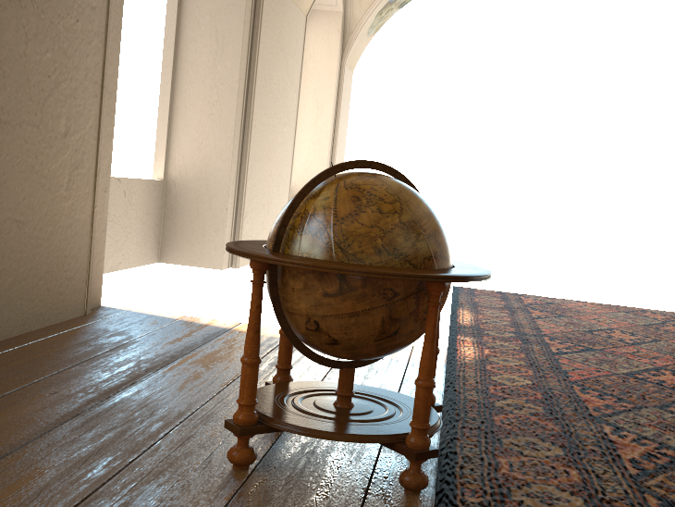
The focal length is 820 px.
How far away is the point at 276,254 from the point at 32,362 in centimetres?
247

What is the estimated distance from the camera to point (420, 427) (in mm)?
3537

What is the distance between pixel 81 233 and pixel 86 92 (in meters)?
1.14

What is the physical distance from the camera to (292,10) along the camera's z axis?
13.4 m

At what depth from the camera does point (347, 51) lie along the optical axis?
62.7 ft

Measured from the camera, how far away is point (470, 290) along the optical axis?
1172cm

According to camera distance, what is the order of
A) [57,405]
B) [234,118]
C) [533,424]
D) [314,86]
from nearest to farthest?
1. [57,405]
2. [533,424]
3. [234,118]
4. [314,86]

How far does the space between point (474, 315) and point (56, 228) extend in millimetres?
4733

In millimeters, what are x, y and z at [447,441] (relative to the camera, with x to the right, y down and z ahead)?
(585, 996, 4297)

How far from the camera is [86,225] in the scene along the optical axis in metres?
6.87

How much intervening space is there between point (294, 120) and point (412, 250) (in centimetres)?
1116

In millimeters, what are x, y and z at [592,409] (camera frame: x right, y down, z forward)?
(1685, 1031, 5341)

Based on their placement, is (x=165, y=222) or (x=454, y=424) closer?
(x=454, y=424)

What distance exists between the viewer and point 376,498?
3483 millimetres

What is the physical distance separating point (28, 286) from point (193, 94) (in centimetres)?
572

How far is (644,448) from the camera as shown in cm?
454

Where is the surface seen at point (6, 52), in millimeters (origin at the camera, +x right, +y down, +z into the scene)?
(-2149, -1308, 5460)

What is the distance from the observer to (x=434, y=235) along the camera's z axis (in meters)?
3.70

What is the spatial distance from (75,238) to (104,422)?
2870 millimetres

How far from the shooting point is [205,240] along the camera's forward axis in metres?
11.3

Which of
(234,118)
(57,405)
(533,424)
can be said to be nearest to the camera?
(57,405)

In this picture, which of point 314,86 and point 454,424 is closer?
point 454,424

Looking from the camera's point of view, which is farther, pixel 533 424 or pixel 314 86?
pixel 314 86
